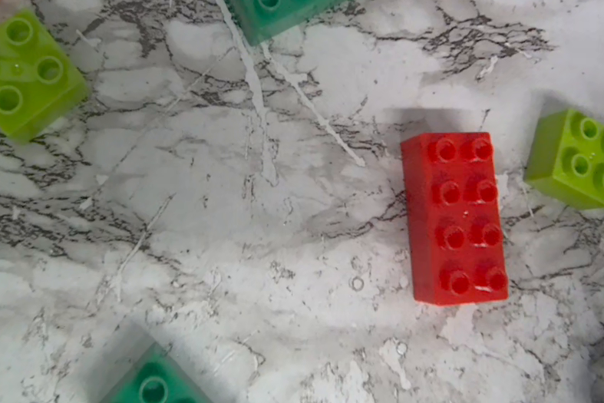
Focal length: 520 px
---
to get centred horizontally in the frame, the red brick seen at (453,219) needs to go left.
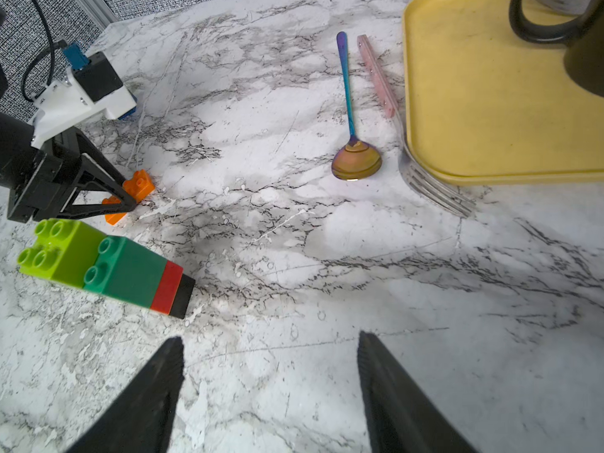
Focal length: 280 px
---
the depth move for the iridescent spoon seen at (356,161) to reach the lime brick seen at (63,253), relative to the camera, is closer
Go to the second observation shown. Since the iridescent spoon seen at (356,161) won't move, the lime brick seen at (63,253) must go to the right in the image to meet it.
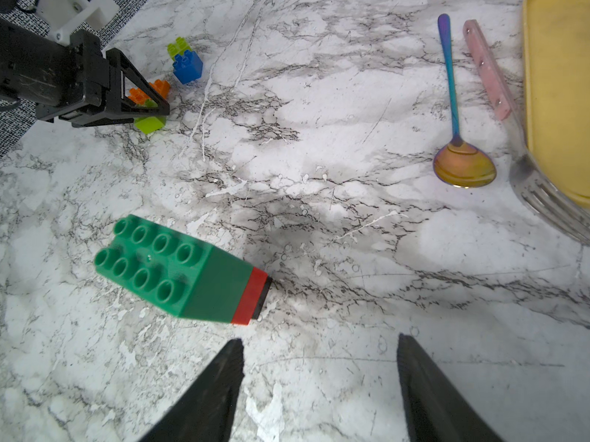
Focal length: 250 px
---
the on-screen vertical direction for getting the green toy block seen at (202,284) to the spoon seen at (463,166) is up
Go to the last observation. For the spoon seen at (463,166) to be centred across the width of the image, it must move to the left.
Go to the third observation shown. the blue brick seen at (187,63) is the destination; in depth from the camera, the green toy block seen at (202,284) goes farther
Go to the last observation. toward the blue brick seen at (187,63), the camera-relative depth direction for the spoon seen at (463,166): farther
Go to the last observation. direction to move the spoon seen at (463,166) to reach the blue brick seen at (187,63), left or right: left
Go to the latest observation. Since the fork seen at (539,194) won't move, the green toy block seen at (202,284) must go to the right in the image to meet it.
